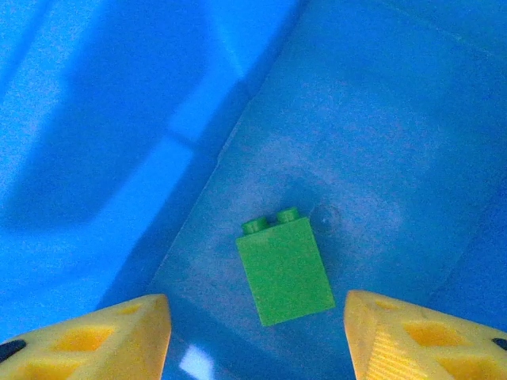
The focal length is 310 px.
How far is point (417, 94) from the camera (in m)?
0.151
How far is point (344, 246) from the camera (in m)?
0.154
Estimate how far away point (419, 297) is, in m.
0.149
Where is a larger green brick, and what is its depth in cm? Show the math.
Position in the image: (280, 256)
Opposite edges: (271, 227), (299, 316)
Apparent size = √((299 − 271)² + (316 − 227)²) = 93 px
Physical size ≈ 3.7 cm
Depth = focal length × physical size ÷ apparent size = 310 × 3.7 ÷ 93 = 12.3 cm
